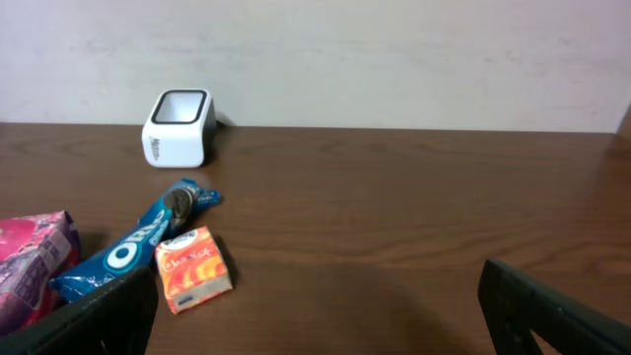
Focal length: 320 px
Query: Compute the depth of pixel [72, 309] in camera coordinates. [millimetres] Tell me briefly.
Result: Estimated at 67 millimetres.
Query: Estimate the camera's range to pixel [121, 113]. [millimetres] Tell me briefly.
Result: 611 millimetres from the camera.
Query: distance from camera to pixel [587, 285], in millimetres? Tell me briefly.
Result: Maybe 294 millimetres.
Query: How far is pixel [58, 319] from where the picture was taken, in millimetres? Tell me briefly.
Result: Depth: 62 millimetres.
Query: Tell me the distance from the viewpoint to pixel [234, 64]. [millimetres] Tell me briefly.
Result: 556 millimetres, roughly.
